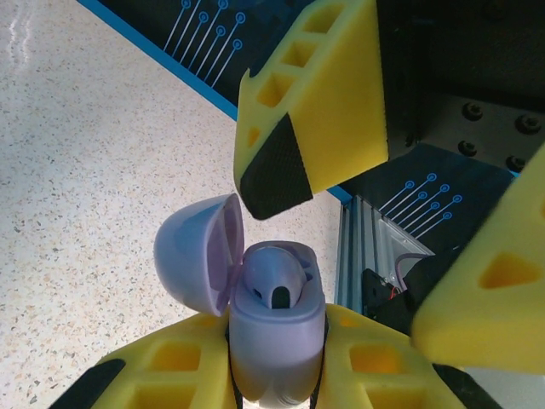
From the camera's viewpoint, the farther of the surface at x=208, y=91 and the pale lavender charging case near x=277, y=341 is the surface at x=208, y=91.
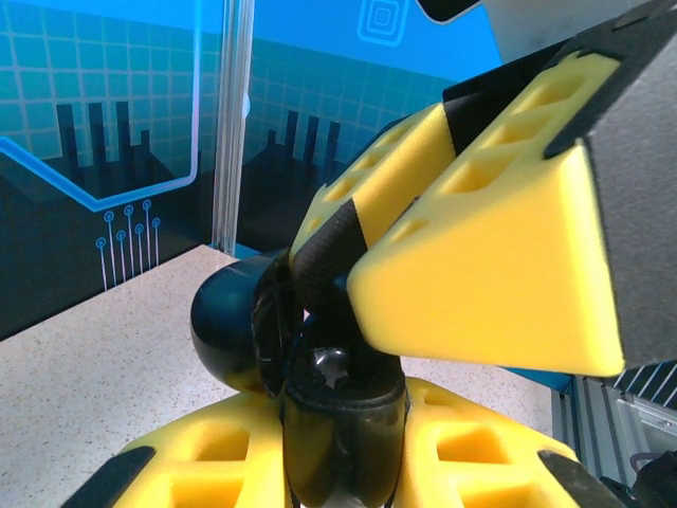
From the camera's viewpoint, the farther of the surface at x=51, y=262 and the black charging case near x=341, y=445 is the surface at x=51, y=262.
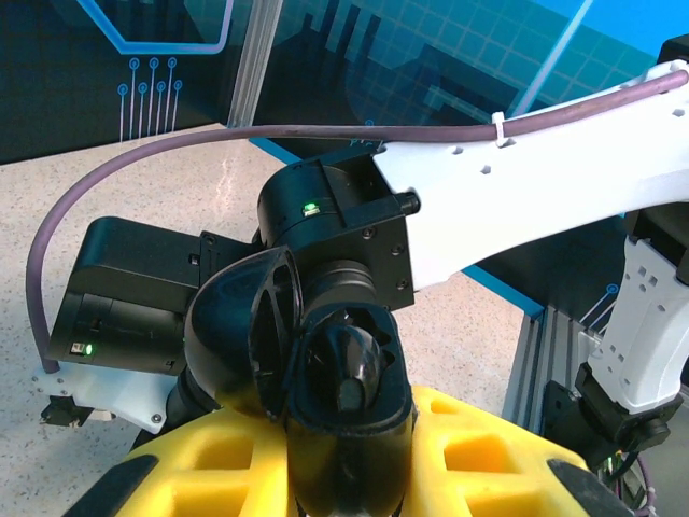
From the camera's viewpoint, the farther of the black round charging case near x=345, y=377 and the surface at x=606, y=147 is the surface at x=606, y=147.
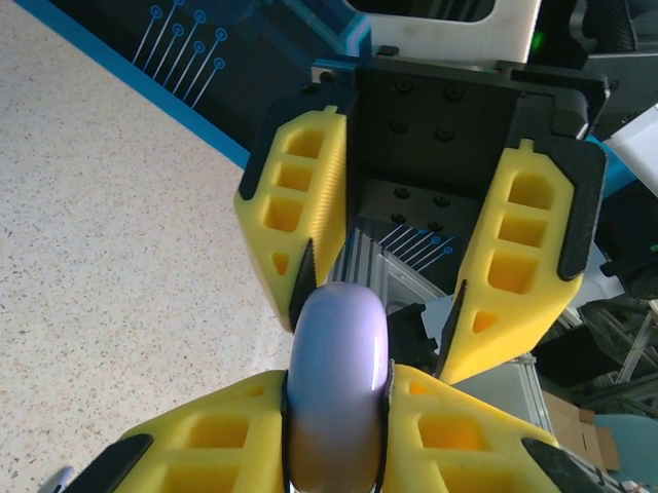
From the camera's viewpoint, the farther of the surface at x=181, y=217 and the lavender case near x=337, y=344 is the surface at x=181, y=217.
